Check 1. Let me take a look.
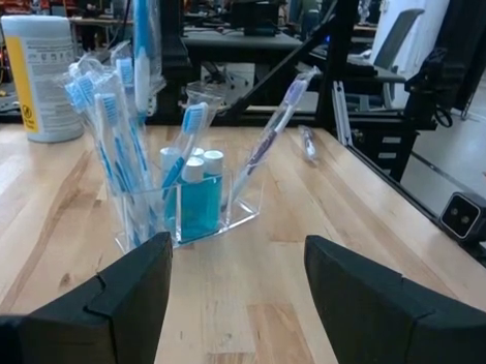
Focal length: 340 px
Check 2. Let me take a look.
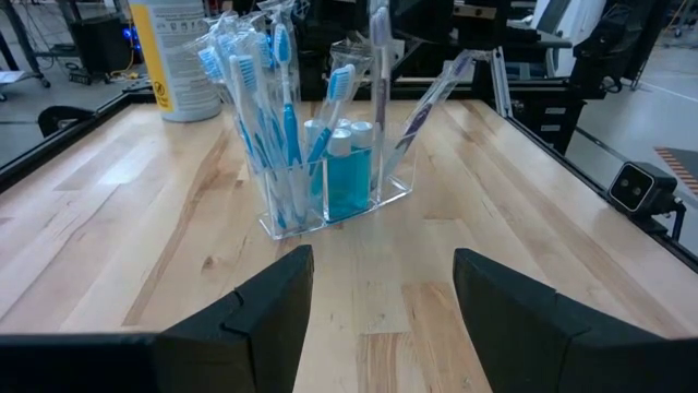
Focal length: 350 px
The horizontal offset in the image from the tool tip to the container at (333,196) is 1.2 inches left.
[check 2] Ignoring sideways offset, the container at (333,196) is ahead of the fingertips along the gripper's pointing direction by 10.1 inches.
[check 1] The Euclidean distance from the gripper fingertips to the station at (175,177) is 9.5 inches.
